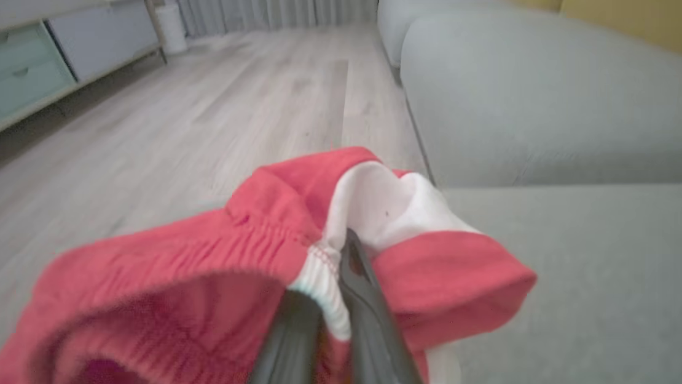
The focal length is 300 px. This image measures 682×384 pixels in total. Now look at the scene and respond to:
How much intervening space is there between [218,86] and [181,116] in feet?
1.370

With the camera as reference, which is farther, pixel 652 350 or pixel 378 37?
pixel 378 37

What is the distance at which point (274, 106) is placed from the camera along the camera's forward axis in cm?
150.6

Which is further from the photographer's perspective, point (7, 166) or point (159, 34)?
point (159, 34)

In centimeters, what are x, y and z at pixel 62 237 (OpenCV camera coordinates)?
(-83.3, 13.3, 83.7)

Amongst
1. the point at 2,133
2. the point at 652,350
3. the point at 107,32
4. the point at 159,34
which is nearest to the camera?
the point at 652,350

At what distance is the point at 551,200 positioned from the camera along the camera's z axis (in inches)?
10.90

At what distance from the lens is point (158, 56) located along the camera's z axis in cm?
266.1

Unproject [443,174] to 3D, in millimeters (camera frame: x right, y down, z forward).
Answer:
(220, -37, 661)

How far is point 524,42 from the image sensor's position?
731 mm

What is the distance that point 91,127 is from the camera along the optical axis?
1.487 meters

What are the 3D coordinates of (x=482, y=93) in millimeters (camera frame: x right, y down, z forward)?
(263, -182, 581)

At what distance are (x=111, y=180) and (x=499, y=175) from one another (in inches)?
48.75

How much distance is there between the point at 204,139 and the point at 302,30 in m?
2.276

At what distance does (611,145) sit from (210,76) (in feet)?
7.027

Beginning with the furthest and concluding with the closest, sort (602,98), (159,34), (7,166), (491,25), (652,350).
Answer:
(159,34) → (7,166) → (491,25) → (602,98) → (652,350)

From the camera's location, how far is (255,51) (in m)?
2.495

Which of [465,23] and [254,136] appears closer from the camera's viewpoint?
[465,23]

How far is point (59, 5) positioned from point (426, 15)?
219.6 cm

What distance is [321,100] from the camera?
1.528 meters

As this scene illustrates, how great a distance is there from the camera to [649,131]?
41.9 centimetres

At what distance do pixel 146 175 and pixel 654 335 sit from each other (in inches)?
50.91

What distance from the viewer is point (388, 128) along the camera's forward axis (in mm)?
1227
